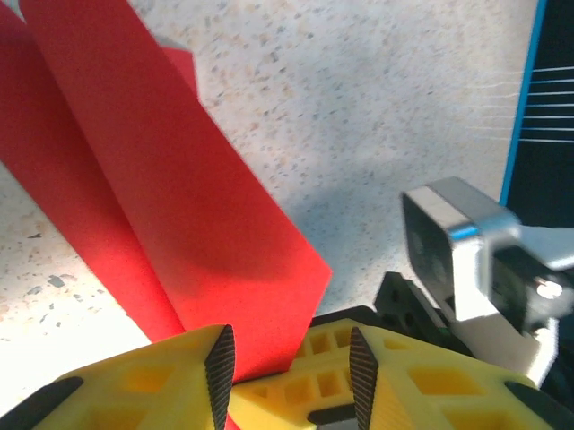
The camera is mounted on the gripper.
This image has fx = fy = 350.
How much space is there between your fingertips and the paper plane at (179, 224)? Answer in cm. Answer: The fingertips are 4.9 cm from the paper plane at (179, 224).
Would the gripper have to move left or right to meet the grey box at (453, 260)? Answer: I'd say right.
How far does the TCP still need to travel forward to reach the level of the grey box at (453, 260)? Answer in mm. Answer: Roughly 27 mm ahead of the tips.
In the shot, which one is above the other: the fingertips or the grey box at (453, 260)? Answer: In the shot, the grey box at (453, 260) is above the fingertips.
